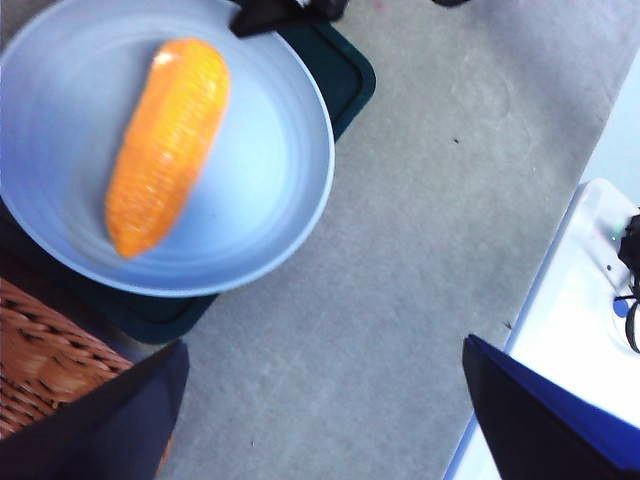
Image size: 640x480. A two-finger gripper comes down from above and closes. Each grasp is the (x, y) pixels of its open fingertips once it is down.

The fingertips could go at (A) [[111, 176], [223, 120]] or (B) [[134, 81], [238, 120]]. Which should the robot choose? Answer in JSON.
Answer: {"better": "B", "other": "too_narrow"}

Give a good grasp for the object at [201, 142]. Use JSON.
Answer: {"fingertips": [[108, 134], [221, 174]]}

